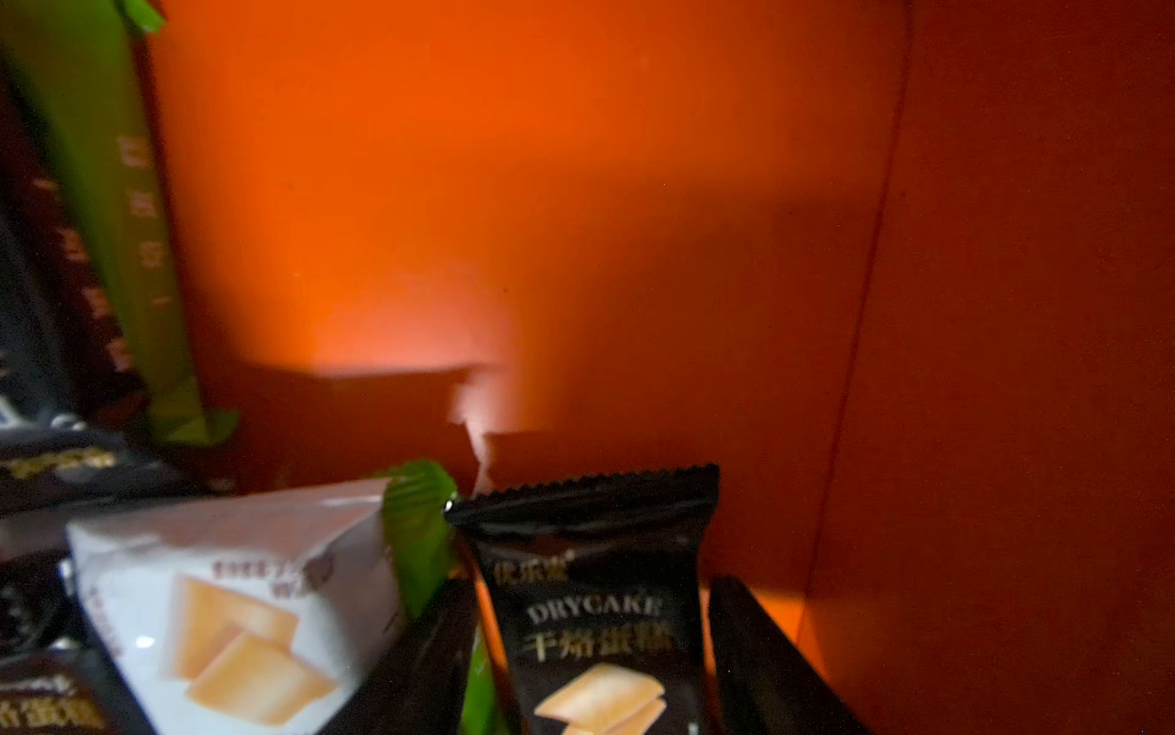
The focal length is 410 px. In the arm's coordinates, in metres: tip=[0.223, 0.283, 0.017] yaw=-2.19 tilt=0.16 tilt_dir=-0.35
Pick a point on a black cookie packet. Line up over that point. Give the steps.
Black cookie packet: at (597, 611)
Going straight down, the gripper lands at: (589, 599)
Offset right in the image ≈ 0.002 m
Offset up in the image ≈ 0.004 m
Image right, in the arm's axes = (cos(yaw), sin(yaw)) = (cos(-2.19), sin(-2.19)) = (-0.580, -0.814)
Image up, in the arm's axes = (-sin(yaw), cos(yaw)) = (0.814, -0.580)
Move = offset right × image right + offset up × image up = 0.002 × (-0.580, -0.814) + 0.004 × (0.814, -0.580) = (0.002, -0.004) m
Goal = tip + move = (0.223, 0.283) + (0.002, -0.004) = (0.225, 0.279) m
Length of the move = √(0.002² + (-0.004)²) = 0.004 m
Lined up to begin with (within 0.02 m)? 0.004 < 0.02, so yes
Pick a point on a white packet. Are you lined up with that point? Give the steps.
White packet: at (229, 611)
Going straight down, the gripper lands at: (589, 599)
Offset right in the image ≈ -0.054 m
Offset up in the image ≈ 0.024 m (measured parallel to the ground, though from here the point appears below the landing spot)
Image right, in the arm's axes = (cos(yaw), sin(yaw)) = (cos(-2.19), sin(-2.19)) = (-0.580, -0.814)
Image up, in the arm's axes = (-sin(yaw), cos(yaw)) = (0.814, -0.580)
Move = offset right × image right + offset up × image up = -0.054 × (-0.580, -0.814) + 0.024 × (0.814, -0.580) = (0.051, 0.030) m
Goal = tip + move = (0.223, 0.283) + (0.051, 0.030) = (0.274, 0.313) m
Length of the move = √(0.051² + 0.030²) = 0.059 m
Lined up (within 0.02 m)? 0.059 ≥ 0.02, so no
